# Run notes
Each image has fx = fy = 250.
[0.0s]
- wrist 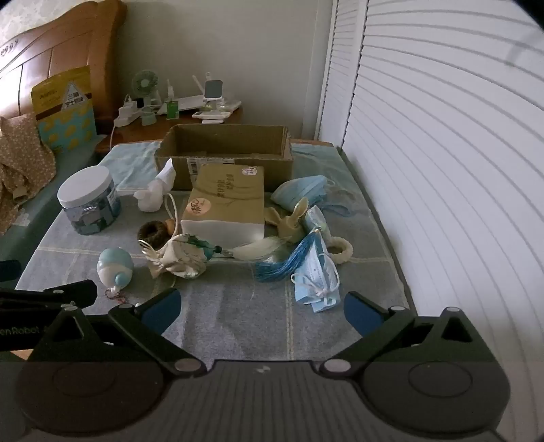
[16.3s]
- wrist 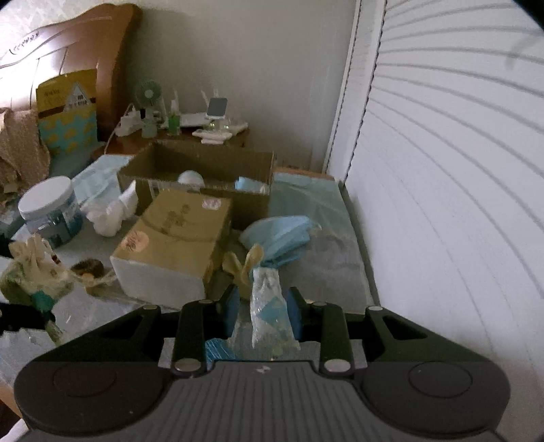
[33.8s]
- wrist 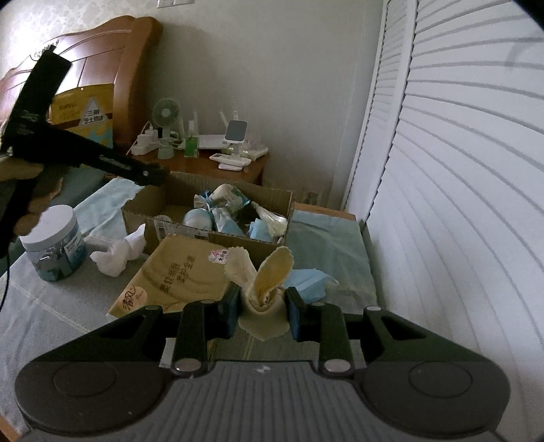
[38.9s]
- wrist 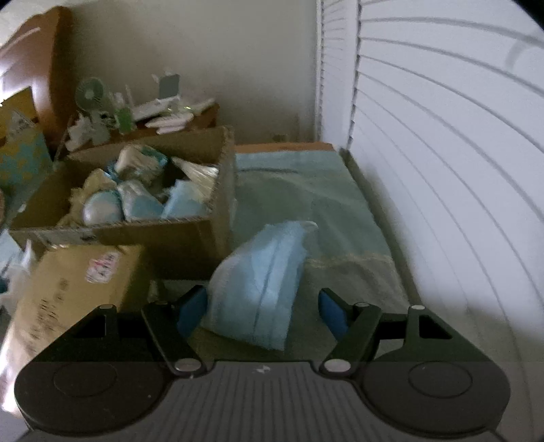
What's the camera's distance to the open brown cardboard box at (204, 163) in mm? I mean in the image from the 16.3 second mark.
Around 432 mm.
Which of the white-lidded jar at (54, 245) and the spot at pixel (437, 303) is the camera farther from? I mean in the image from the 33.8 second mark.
Looks like the white-lidded jar at (54, 245).
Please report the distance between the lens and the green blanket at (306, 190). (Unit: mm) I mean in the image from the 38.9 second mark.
Estimated at 263 mm.
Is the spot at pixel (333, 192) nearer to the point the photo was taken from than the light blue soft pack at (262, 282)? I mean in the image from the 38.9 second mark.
no
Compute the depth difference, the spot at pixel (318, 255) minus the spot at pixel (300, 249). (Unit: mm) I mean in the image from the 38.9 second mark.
By about 59 mm.
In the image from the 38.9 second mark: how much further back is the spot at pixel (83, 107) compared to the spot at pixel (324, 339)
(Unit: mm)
390 mm farther.
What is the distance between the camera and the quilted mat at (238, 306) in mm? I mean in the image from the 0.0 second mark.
268 mm from the camera.
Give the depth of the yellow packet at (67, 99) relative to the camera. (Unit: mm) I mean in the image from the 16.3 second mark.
About 597 mm from the camera.
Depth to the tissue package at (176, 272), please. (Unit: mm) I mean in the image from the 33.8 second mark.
Around 238 mm.
